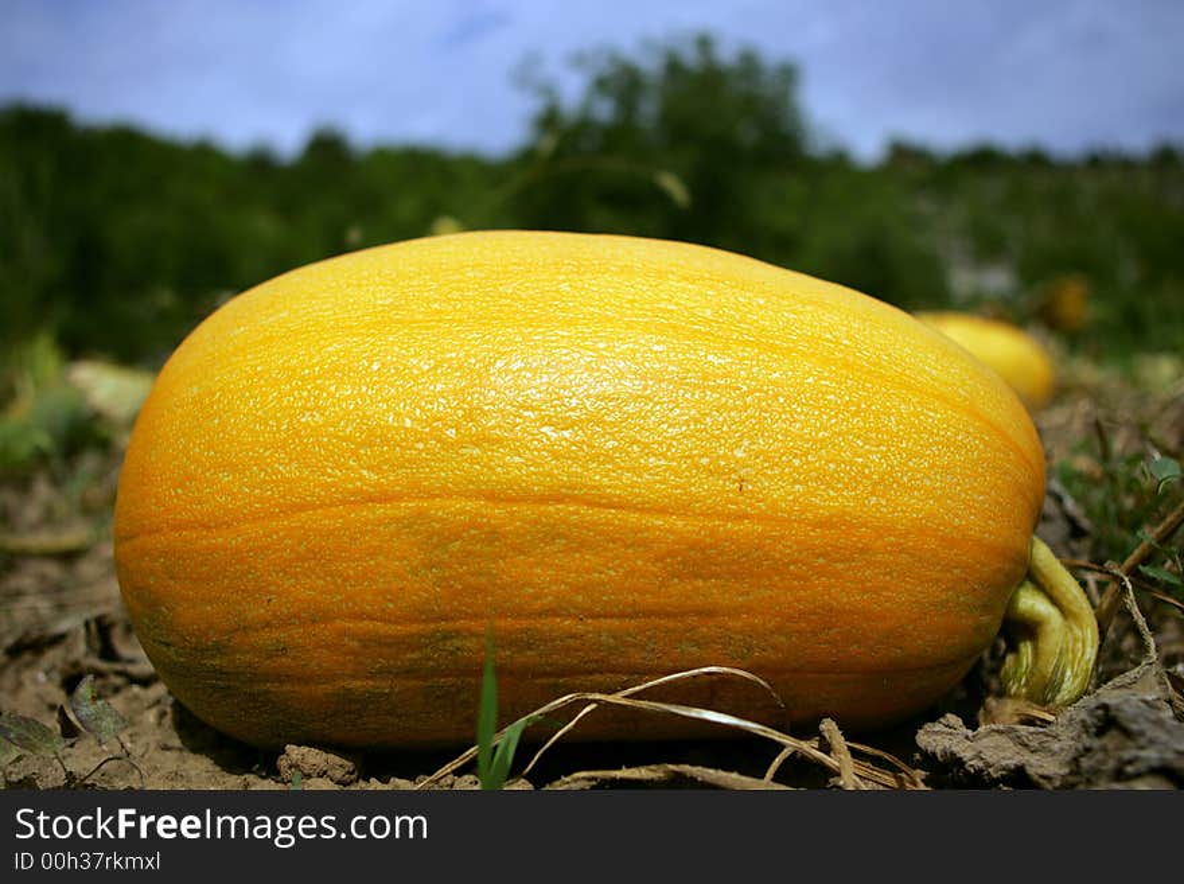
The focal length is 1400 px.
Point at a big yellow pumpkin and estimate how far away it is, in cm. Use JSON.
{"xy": [572, 494], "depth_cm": 45.4}
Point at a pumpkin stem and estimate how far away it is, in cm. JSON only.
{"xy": [1050, 634], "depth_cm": 52.2}
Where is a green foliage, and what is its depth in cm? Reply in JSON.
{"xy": [489, 728], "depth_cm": 41.8}
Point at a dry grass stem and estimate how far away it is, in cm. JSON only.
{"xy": [694, 715], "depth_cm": 45.1}
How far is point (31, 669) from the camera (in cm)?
63.0
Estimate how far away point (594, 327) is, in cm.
47.8
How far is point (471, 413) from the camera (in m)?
0.461
